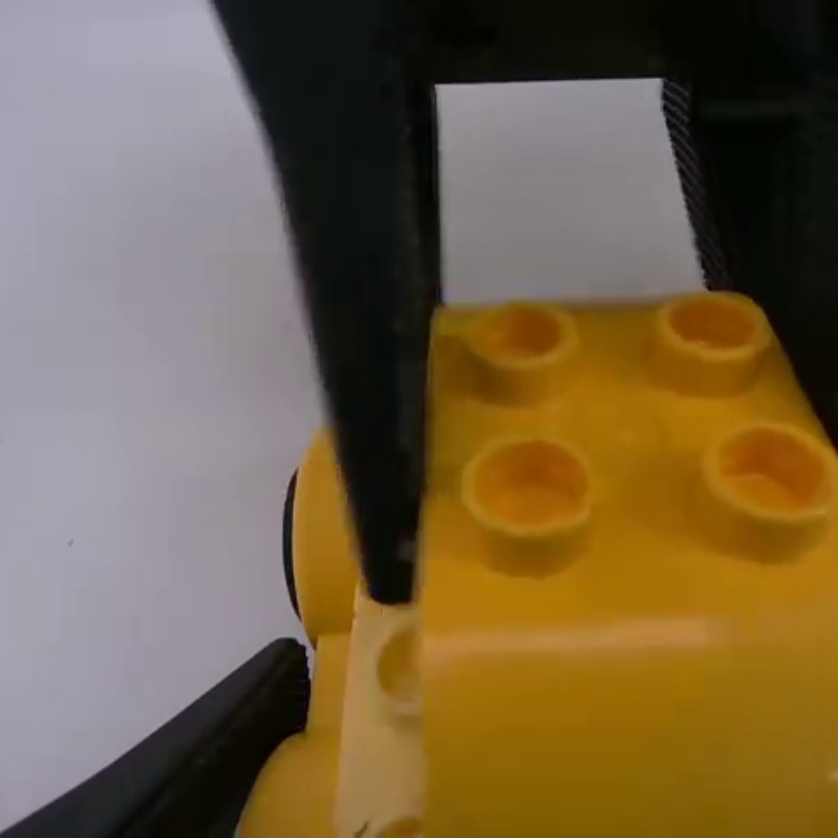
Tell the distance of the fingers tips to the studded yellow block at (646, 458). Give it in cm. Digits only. 5.3
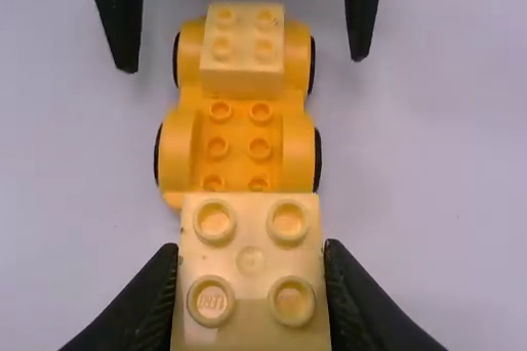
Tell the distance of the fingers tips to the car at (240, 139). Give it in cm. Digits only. 6.4
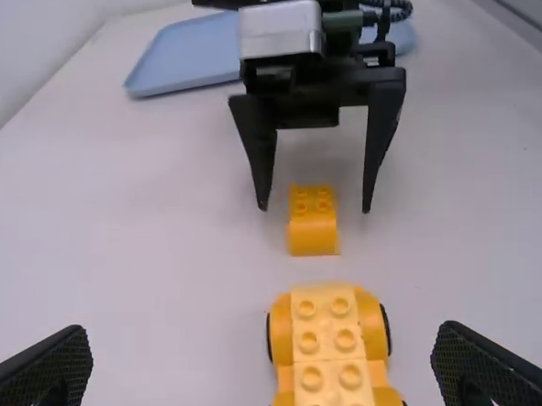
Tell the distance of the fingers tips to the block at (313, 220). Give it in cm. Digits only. 14.8
